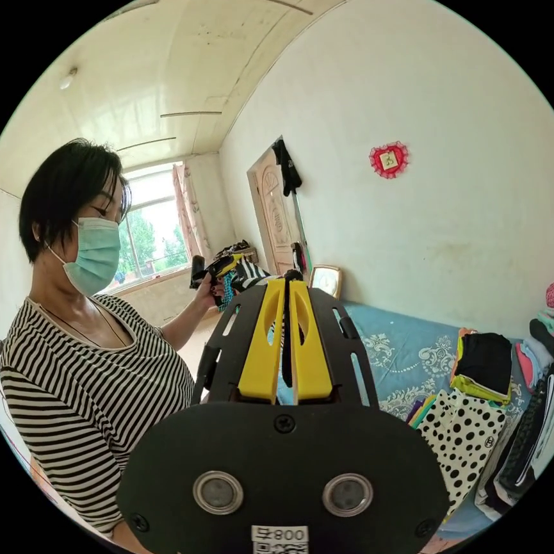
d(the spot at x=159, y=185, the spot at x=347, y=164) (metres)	3.63
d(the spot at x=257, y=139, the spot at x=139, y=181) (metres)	2.71
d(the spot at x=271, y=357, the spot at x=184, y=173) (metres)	3.81
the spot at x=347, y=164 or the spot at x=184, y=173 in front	spot at x=347, y=164
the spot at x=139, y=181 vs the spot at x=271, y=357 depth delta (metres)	2.72
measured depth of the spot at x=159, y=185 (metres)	2.98
